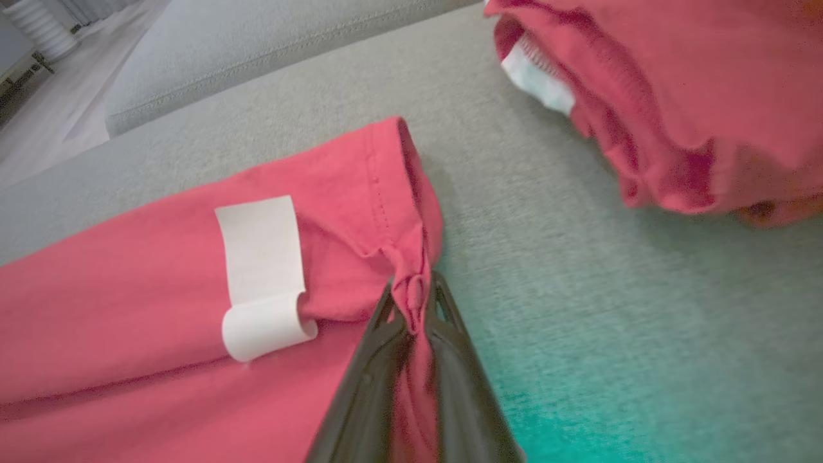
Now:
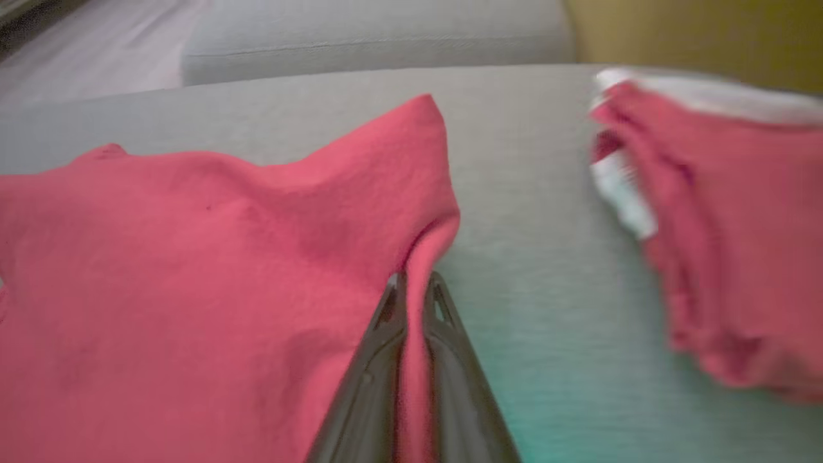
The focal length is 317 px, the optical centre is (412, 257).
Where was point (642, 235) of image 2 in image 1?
[567, 110]
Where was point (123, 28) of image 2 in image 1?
[58, 123]
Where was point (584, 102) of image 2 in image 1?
[490, 25]
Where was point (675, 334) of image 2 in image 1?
[627, 193]
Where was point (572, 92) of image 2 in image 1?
[477, 21]
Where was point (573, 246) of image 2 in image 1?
[505, 151]
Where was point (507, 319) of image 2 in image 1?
[452, 240]
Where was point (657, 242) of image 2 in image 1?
[581, 107]
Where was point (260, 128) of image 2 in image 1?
[174, 147]
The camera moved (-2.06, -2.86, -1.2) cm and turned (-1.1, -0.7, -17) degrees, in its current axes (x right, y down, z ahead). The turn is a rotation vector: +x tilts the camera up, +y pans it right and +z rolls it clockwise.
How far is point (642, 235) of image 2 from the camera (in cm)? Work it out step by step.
In image 1: (567, 110)
Lens distortion: small
Without the rotation = (567, 110) rotated by (1.1, 0.7, 17) degrees = (611, 155)
Disparity in y = 155 - 235 = -80 px
Pixels from centre = 155 - 257 = -102 px
Depth = (focal length · move down - pixels from centre · move ahead) / disparity = (317 · (-2.86) - (-102) · (-1.2)) / (-80) = (-906.62 - 122.4) / (-80) = -1029.02 / (-80) = 12.9 cm
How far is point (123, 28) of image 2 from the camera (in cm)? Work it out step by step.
In image 1: (58, 123)
Lens distortion: too large to triangulate
Depth by eye ≈ 141.0 cm
